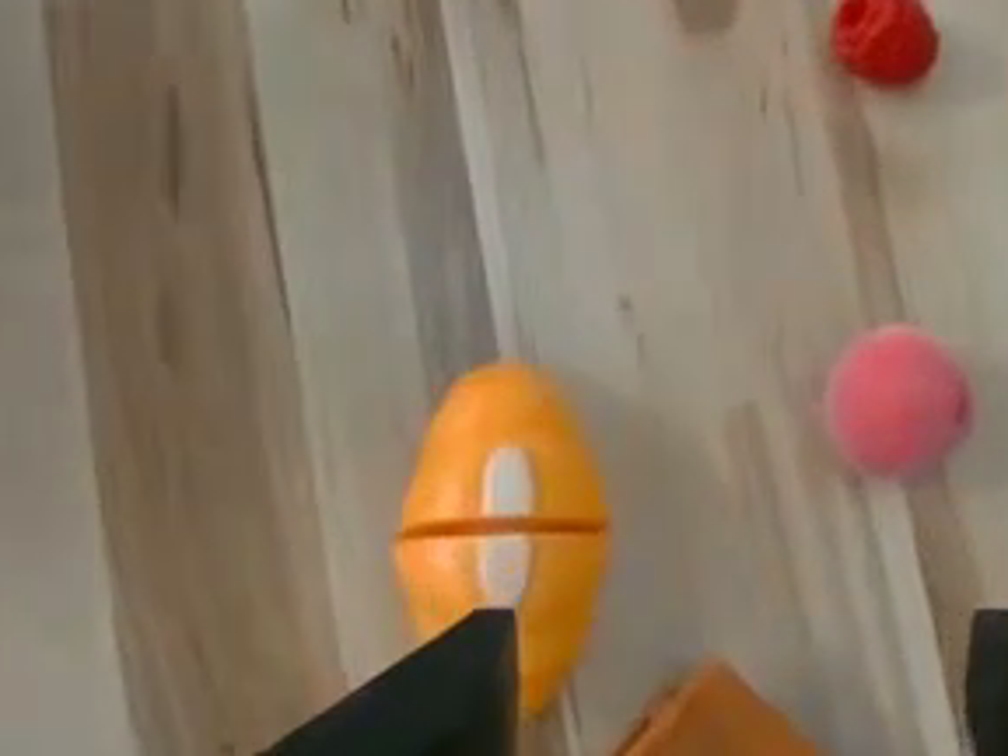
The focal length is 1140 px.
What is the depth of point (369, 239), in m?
0.25
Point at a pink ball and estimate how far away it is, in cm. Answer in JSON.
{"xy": [901, 397], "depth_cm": 24.3}
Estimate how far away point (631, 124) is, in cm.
26.7
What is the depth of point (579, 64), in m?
0.27
